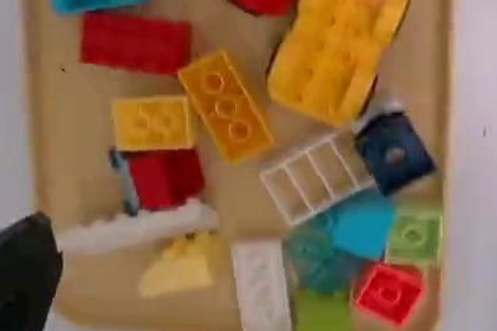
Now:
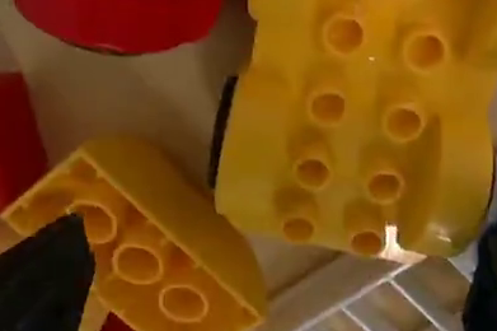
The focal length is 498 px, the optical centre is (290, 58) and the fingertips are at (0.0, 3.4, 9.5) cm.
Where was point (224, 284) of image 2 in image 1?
[260, 118]
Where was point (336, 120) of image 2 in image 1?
[321, 50]
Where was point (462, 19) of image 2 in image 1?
[367, 24]
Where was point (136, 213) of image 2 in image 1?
[233, 81]
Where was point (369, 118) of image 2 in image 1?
[333, 52]
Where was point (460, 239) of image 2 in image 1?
[355, 112]
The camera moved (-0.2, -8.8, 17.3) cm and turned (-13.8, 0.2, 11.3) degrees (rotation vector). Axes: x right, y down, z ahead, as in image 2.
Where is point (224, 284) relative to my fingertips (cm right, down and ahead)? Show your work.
Match in image 1: (260, 118)
Lens distortion: small
Corrected for the turn = (260, 118) rotated by (13.8, -0.2, -11.3) degrees = (259, 3)
Disparity in y = 3 − 284 = -281 px
Pixels from centre = 3 − 58 = -55 px
Depth = (focal length × move down − pixels from centre × move ahead) ÷ disparity = (498 × (-8.8) − (-55) × 17.3) ÷ (-281) = (-4382.4 − (-951.5)) ÷ (-281) = -3430.9 ÷ (-281) = 12.2 cm
Right of the camera = (x − centre x) × depth ÷ focal length = (224 − 290) × 12.2 ÷ 498 = -1.6 cm
Down from the camera = (y − centre y) × depth ÷ focal length = (284 − 58) × 12.2 ÷ 498 = 5.5 cm
From the fingertips = (right, down, depth) − fingertips = (-1.6, 5.5, 12.2) − (0.0, 3.4, 9.5) = (-1.6, 2.1, 2.7) cm
Would the fingertips close on that exact spot? no
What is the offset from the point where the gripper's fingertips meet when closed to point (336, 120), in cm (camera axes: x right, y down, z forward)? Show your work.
Match in image 1: (321, 50)
Lens distortion: small
Corrected for the turn = (321, 50) rotated by (13.8, -0.2, -11.3) degrees = (306, -78)
Disparity in y = -78 − 120 = -198 px
Pixels from centre = -78 − 58 = -136 px
Depth = (focal length × move down − pixels from centre × move ahead) ÷ disparity = (498 × (-8.8) − (-136) × 17.3) ÷ (-198) = (-4382.4 − (-2352.8)) ÷ (-198) = -2029.6 ÷ (-198) = 10.3 cm
Right of the camera = (x − centre x) × depth ÷ focal length = (336 − 290) × 10.3 ÷ 498 = 1.0 cm
Down from the camera = (y − centre y) × depth ÷ focal length = (120 − 58) × 10.3 ÷ 498 = 1.3 cm
From the fingertips = (right, down, depth) − fingertips = (1.0, 1.3, 10.3) − (0.0, 3.4, 9.5) = (1.0, -2.1, 0.8) cm
Would the fingertips close on that exact spot? no
